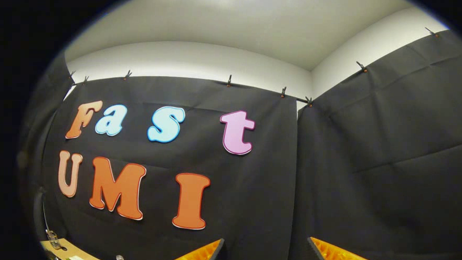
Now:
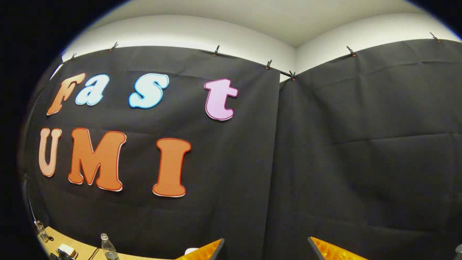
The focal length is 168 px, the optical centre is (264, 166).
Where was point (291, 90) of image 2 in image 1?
[309, 118]
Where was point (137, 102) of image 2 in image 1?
[156, 135]
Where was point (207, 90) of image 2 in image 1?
[223, 124]
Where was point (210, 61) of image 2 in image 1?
[225, 93]
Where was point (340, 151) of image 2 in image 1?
[363, 178]
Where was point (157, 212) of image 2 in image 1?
[179, 242]
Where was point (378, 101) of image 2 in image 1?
[396, 118]
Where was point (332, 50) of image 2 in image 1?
[344, 68]
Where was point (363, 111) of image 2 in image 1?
[382, 131]
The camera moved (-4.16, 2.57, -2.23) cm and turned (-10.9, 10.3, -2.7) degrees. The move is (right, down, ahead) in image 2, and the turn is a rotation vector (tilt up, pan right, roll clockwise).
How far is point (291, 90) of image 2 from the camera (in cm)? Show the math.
In image 1: (309, 118)
Lens distortion: too large to triangulate
Depth by eye ~ 88.1 cm
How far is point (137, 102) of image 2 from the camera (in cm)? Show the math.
In image 1: (156, 135)
Lens distortion: too large to triangulate
Depth by eye ~ 53.5 cm
